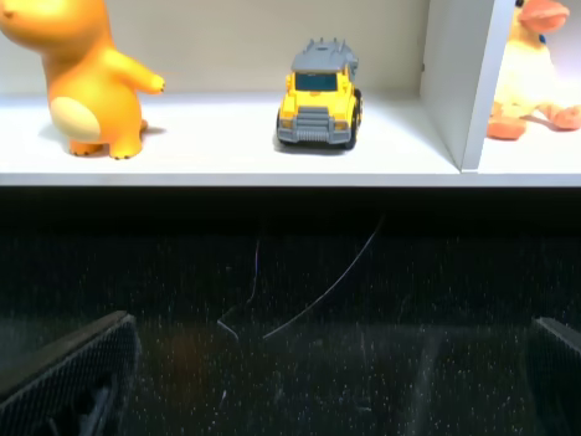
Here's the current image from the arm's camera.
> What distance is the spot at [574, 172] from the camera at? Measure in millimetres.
About 294 millimetres
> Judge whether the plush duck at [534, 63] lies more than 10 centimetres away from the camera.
Yep
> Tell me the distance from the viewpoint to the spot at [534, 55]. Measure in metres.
About 0.334 metres
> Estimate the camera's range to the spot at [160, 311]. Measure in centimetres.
About 32.3 centimetres
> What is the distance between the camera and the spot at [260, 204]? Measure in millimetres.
About 452 millimetres
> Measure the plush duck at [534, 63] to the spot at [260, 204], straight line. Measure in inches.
About 11.6 inches
